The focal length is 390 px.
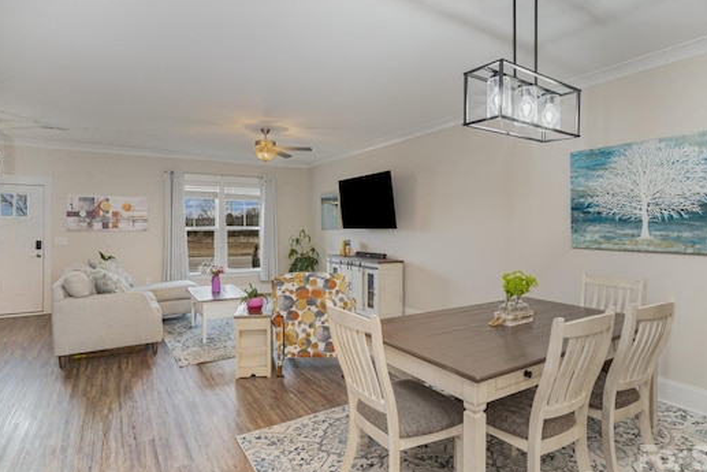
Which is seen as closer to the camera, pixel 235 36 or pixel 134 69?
pixel 235 36

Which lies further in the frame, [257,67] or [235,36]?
[257,67]

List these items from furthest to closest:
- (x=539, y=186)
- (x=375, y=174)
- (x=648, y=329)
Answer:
(x=375, y=174) > (x=539, y=186) > (x=648, y=329)

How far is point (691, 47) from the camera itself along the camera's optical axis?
2801 mm

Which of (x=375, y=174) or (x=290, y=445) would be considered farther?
(x=375, y=174)

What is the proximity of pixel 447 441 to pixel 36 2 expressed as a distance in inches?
136

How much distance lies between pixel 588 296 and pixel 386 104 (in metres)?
2.55

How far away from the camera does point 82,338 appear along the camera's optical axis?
367cm

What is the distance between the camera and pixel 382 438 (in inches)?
71.6

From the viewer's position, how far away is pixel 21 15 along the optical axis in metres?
2.26

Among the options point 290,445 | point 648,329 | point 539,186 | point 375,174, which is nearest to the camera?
point 648,329

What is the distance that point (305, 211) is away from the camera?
25.9ft

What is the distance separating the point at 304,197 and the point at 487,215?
437 centimetres

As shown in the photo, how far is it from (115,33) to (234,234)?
4.97m

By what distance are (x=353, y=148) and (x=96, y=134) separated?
359 cm

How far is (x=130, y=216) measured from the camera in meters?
6.16

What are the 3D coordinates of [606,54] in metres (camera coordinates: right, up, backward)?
(1.85, 1.34, -2.94)

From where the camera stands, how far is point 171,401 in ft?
9.78

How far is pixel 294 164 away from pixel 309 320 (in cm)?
477

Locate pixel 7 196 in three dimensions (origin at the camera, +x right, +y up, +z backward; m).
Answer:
(-4.86, 0.56, -5.39)

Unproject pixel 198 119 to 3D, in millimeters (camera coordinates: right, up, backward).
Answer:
(-1796, 1347, -4509)

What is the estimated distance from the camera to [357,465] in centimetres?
222

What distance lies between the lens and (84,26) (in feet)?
7.88
